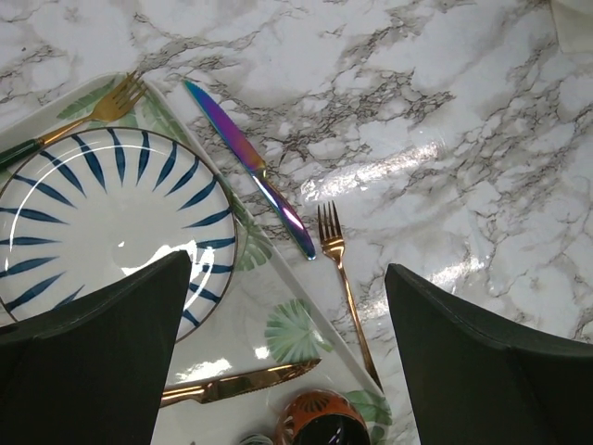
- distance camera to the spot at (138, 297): 11.0 centimeters
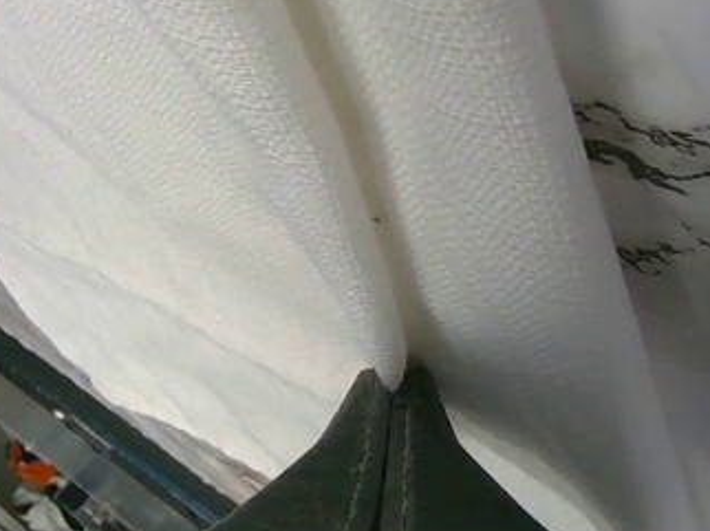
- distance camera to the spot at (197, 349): 22.2 centimeters
